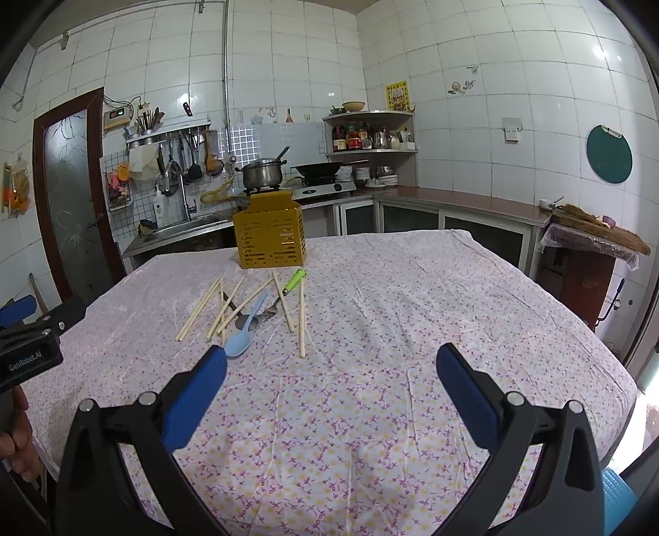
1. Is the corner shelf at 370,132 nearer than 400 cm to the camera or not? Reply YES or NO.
YES.
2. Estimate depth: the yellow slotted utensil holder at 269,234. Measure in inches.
~21.8 in.
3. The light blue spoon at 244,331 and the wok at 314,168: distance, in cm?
~143.7 cm.
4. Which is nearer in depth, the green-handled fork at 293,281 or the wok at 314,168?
The green-handled fork.
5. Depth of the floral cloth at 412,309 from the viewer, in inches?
~14.7 in.
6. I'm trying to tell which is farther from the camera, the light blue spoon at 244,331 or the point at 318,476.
The light blue spoon at 244,331.
